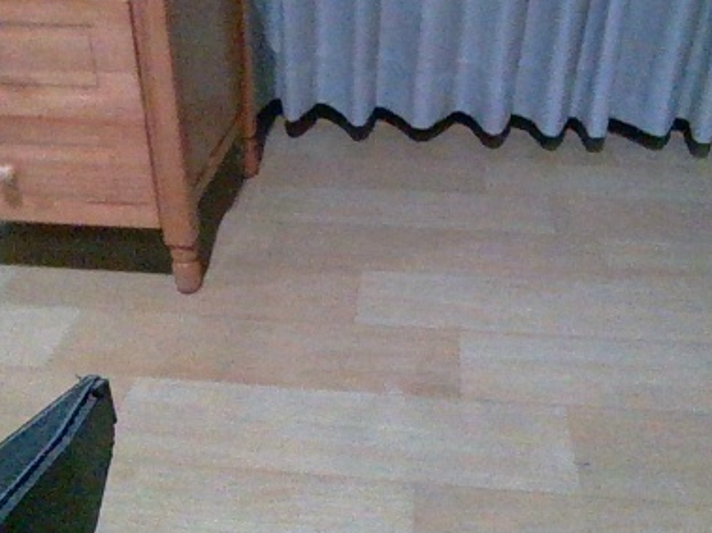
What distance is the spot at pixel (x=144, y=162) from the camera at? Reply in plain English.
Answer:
89.0 cm or so.
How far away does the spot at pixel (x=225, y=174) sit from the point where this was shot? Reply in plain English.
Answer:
The spot at pixel (x=225, y=174) sits about 131.2 cm away.
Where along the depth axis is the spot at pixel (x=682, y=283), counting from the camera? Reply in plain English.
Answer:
Around 106.5 cm.
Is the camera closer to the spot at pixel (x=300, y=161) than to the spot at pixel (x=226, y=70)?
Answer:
Nope.
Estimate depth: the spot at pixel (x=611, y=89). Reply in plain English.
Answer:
It's about 125.1 cm away.
